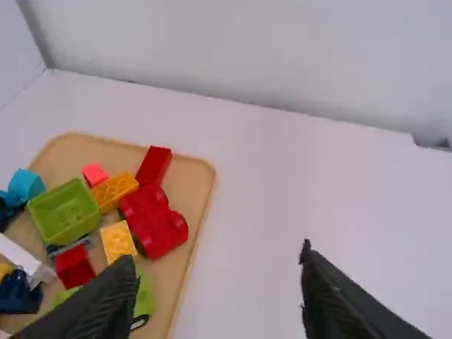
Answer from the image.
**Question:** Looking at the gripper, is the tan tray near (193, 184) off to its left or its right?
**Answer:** Left.

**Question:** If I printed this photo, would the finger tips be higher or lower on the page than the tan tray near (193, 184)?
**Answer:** Lower.

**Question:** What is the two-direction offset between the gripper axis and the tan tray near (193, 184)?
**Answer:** Left 3.5 cm, down 14.5 cm.

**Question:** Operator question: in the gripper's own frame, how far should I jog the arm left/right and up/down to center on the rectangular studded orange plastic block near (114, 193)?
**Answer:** Left 13.5 cm, down 13.4 cm.

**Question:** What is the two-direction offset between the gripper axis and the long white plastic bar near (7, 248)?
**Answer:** Left 22.5 cm, down 14.9 cm.

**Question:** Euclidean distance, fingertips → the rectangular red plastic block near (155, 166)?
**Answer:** 33.5 cm.

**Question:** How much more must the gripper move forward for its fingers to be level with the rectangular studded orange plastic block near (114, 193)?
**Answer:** 25.6 cm.

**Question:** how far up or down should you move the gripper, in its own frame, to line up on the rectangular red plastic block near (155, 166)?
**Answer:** Down 11.7 cm.

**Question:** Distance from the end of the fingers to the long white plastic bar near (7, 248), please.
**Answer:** 31.8 cm.

